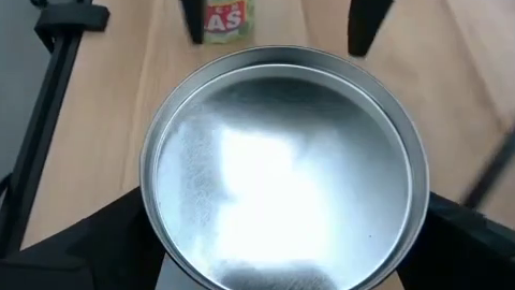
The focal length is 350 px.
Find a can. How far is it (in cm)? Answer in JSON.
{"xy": [284, 185], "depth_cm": 8.9}
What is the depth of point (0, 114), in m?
1.25
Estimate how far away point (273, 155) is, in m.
0.09
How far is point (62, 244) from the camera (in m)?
0.06
